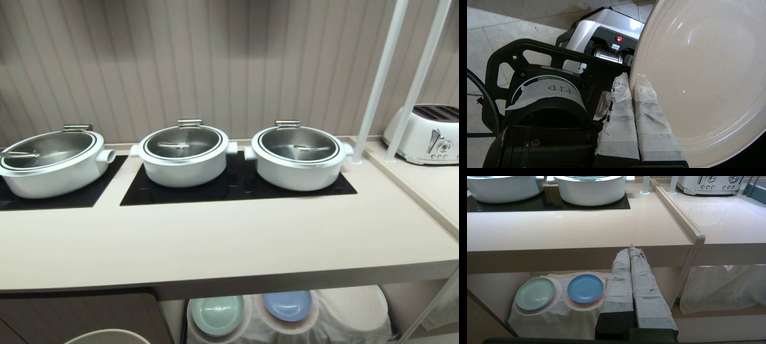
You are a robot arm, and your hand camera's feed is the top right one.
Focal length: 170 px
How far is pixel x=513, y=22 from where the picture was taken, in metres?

0.952m.

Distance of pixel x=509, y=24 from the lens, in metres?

0.948m.

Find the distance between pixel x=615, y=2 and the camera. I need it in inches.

43.3in.

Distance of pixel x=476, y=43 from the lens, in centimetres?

93.0cm.

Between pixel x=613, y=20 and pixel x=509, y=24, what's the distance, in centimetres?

57.1cm.

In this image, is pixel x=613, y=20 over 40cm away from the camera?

Yes.

